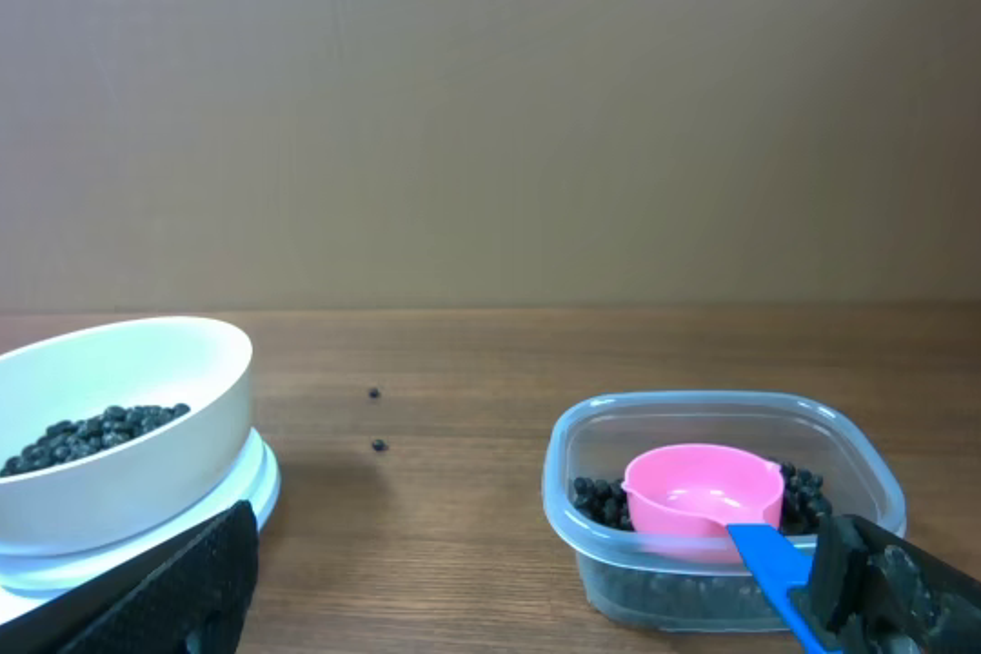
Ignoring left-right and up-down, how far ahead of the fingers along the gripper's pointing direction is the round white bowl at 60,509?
12.8 centimetres

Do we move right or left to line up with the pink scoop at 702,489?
right

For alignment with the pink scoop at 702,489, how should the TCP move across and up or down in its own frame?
right: 7.8 centimetres; down: 12.6 centimetres

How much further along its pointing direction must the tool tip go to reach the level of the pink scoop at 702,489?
16.3 centimetres

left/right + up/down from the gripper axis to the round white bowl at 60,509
left: 21.5 centimetres; down: 11.1 centimetres

